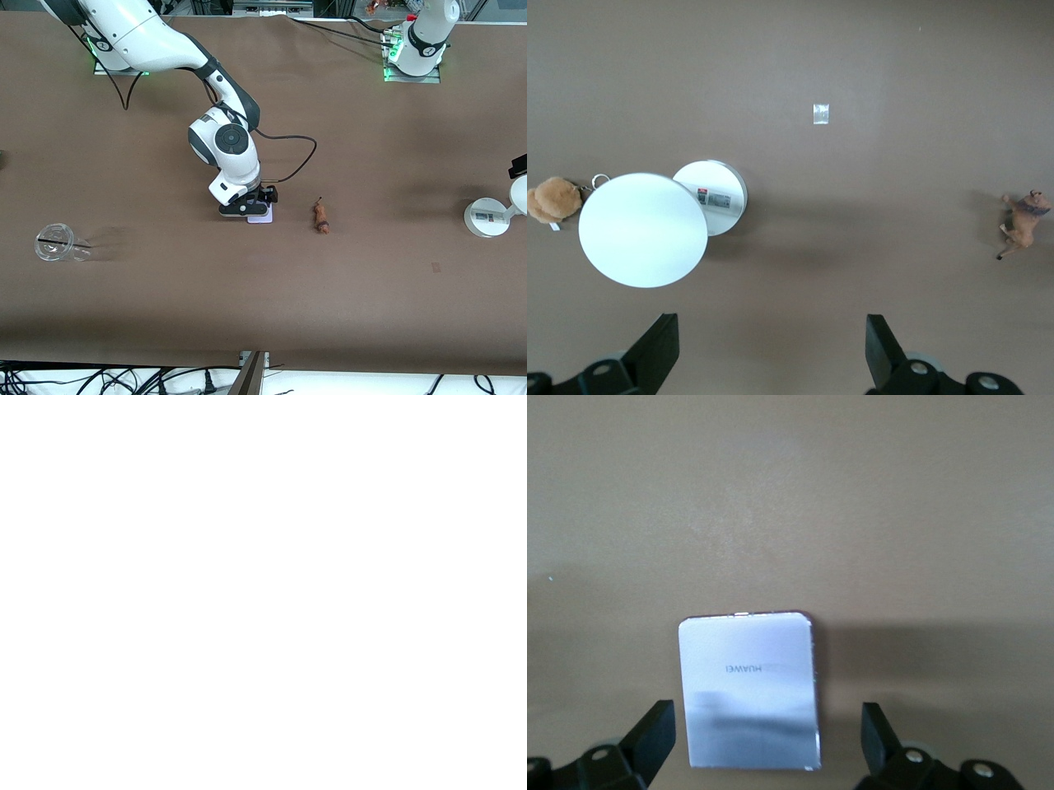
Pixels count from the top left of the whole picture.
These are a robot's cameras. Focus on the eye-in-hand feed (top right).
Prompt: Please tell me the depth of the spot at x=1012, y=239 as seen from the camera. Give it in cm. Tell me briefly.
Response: 51.4 centimeters from the camera.

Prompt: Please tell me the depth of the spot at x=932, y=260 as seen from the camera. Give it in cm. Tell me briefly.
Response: 54.6 centimeters from the camera.

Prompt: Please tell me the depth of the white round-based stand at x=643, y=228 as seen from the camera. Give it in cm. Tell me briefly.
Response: 30.6 centimeters from the camera.

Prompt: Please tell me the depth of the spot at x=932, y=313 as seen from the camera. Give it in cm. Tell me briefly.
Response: 56.4 centimeters from the camera.

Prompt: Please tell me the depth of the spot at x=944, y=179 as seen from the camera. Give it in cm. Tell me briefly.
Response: 52.0 centimeters from the camera.

